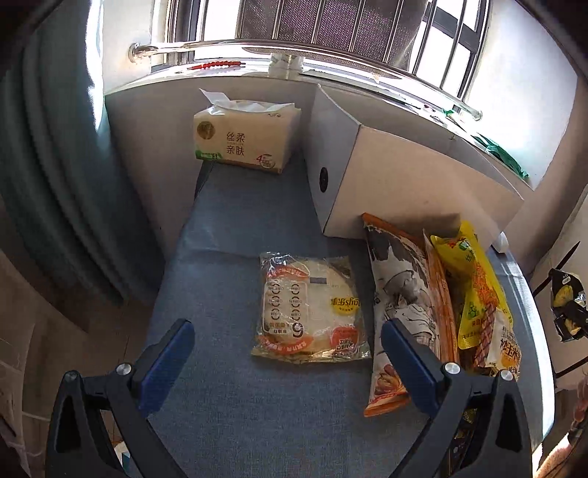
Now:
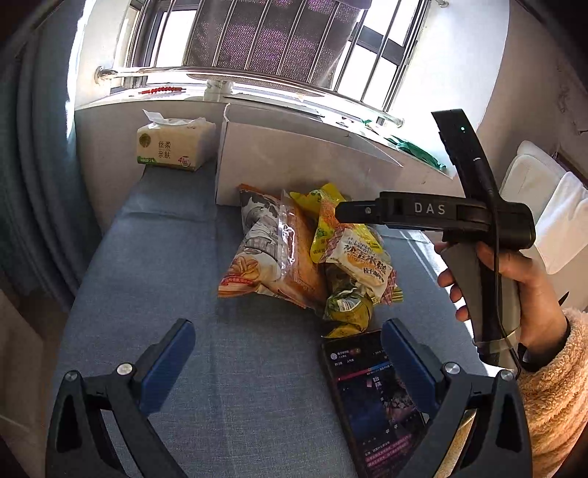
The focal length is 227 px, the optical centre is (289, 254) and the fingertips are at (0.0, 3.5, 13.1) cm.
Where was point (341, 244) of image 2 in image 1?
[497, 337]
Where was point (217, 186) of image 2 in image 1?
[319, 205]
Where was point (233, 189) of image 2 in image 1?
[353, 219]
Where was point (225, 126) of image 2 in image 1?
[349, 129]
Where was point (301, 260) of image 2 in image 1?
[454, 353]
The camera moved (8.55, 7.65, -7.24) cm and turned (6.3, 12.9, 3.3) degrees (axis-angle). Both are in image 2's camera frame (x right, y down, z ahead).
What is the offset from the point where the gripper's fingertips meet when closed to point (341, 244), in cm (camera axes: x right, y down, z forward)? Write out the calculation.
In image 1: (497, 337)
Lens distortion: too large to triangulate
Estimated depth ≈ 20.3 cm
Right of the camera = (x - centre x) · depth / focal length = (341 - 289) · 20.3 / 227 = 4.7 cm
Down from the camera = (y - centre y) · depth / focal length = (244 - 254) · 20.3 / 227 = -0.9 cm
From the fingertips = (right, down, depth) - fingertips = (4.7, -0.9, 20.3) - (0.0, 3.5, 13.1) = (4.7, -4.4, 7.2) cm
Between the fingers? no
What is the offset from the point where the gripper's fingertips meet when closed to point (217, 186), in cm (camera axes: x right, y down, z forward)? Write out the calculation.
In image 1: (319, 205)
Lens distortion: too large to triangulate
Estimated depth ≈ 28.7 cm
Right of the camera ≈ -9.9 cm
Down from the camera ≈ -9.3 cm
From the fingertips = (right, down, depth) - fingertips = (-9.9, -9.3, 28.7) - (0.0, 3.5, 13.1) = (-9.9, -12.8, 15.6) cm
Between the fingers? no
